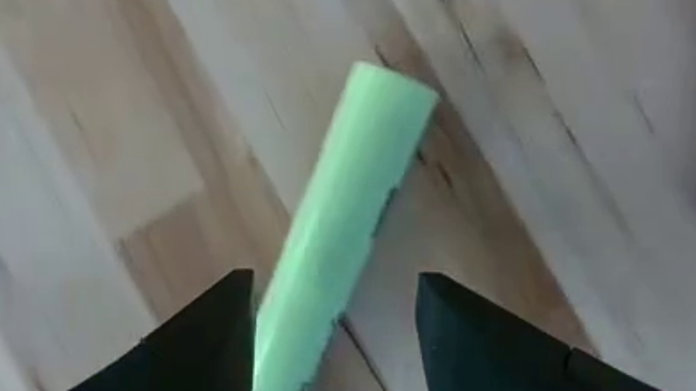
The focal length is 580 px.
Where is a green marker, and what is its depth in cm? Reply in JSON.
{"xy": [387, 102], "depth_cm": 11.1}
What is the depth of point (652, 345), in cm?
11.7
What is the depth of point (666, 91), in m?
0.114
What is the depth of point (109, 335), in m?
0.145
